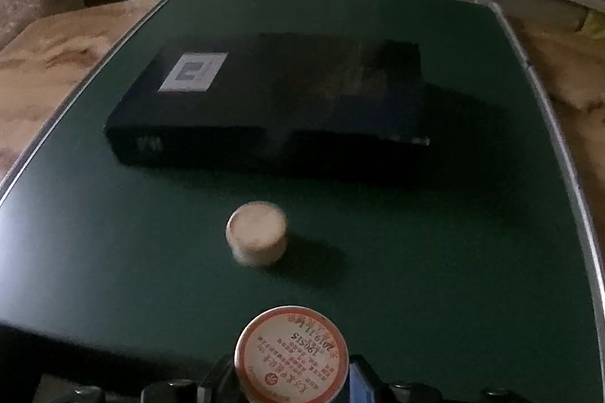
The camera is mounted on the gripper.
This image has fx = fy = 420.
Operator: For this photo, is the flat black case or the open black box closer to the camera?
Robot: The open black box.
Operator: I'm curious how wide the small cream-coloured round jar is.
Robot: 41 millimetres.
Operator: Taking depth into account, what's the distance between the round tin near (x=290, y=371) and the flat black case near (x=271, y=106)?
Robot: 242 millimetres.
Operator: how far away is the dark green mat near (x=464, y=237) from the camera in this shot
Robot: 294 millimetres.
